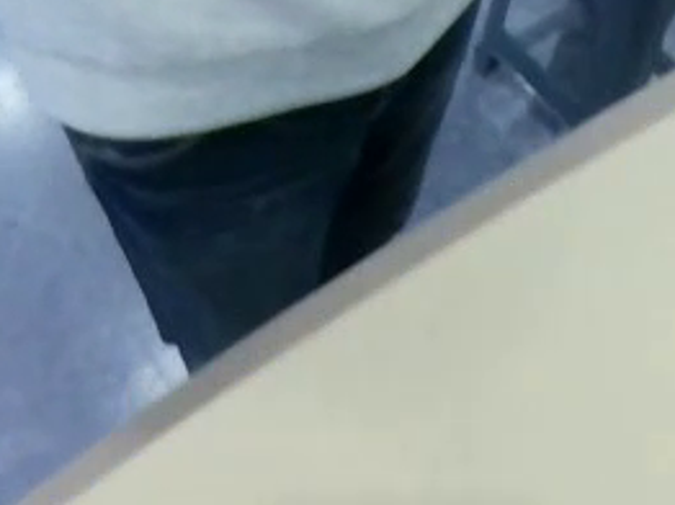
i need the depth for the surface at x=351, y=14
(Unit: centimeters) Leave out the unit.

52.2

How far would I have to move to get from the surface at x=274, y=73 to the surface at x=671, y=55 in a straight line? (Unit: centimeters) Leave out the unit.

120.1

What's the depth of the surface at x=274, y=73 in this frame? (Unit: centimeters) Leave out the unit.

54.9

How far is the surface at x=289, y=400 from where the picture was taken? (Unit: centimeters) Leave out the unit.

30.1

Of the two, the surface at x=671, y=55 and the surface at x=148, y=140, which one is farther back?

surface at x=671, y=55

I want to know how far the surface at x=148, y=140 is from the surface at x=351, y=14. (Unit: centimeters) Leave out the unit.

15.2

